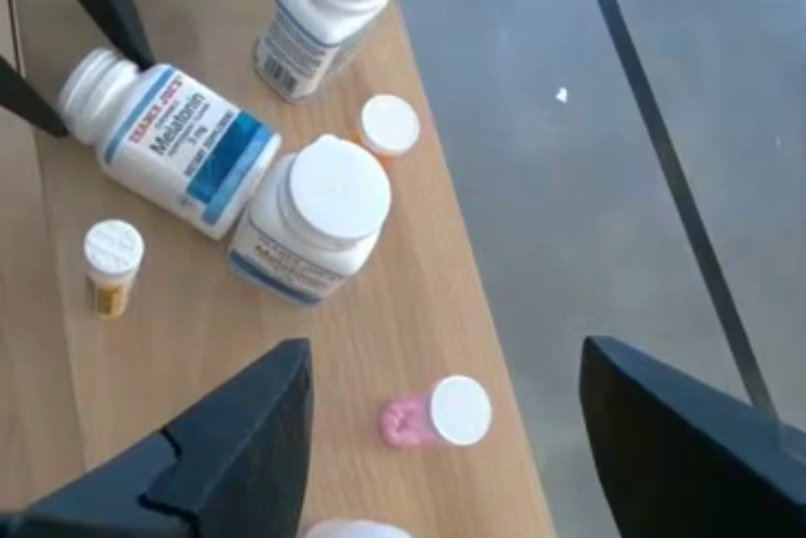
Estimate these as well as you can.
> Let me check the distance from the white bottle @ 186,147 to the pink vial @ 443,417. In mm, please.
about 144 mm
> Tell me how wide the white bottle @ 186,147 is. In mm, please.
about 52 mm
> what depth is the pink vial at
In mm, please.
about 267 mm
